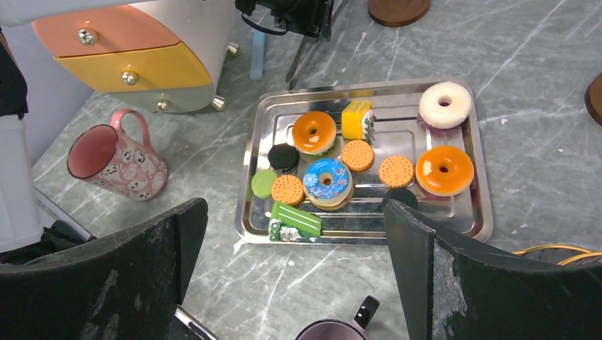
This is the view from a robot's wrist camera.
**Question:** Sweeping the orange doughnut located at (444, 164) closer to the black treat located at (282, 155): fingers go on which side of the orange doughnut located at (444, 164), right or left, in the camera view?
[1] right
[2] left
**Answer:** 1

**Question:** Is the gripper's left side, from the camera's view, the side facing the orange doughnut located at (444, 164)?
[1] no
[2] yes
**Answer:** 1

